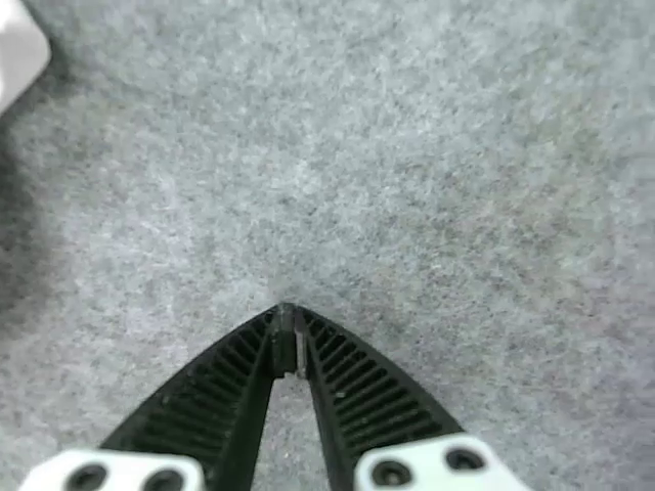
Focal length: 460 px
Query: is point column 554, row 451 further away than 6 centimeters from cam
Return a boolean.
Result: true
Query: is point column 601, row 444 further away than 20 centimeters from cam
Return a boolean.
Result: false
Query: is point column 225, row 318 further away than 6.1 centimeters from cam
Return a boolean.
Result: true
Query: is point column 580, row 118 further away than 20 centimeters from cam
Return a boolean.
Result: false
